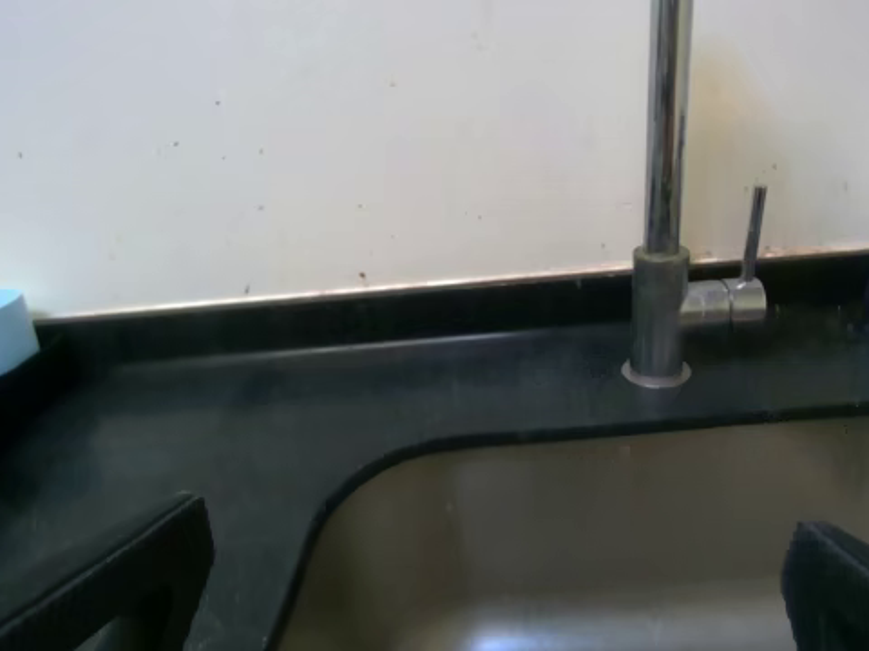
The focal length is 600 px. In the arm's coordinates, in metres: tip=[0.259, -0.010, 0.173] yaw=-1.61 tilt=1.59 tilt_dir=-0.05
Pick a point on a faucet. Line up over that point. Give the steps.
Faucet: pixel (663, 181)
Where the gripper would land: below the image
Gap right in the image ≈ 0.096 m
Gap up in the image ≈ 0.293 m
Image right, in the arm's axes = (cos(yaw), sin(yaw)) = (cos(-1.61), sin(-1.61)) = (-0.039, -0.999)
Image up, in the arm's axes = (-sin(yaw), cos(yaw)) = (0.999, -0.039)
Move = gap right × image right + gap up × image up = 0.096 × (-0.039, -0.999) + 0.293 × (0.999, -0.039) = (0.289, -0.107) m
Goal = tip + move = (0.259, -0.010) + (0.289, -0.107) = (0.548, -0.117) m
Length of the move = √(0.289² + (-0.107)²) = 0.308 m
Lined up before moving (within 0.02 m)? 0.308 ≥ 0.02, so no
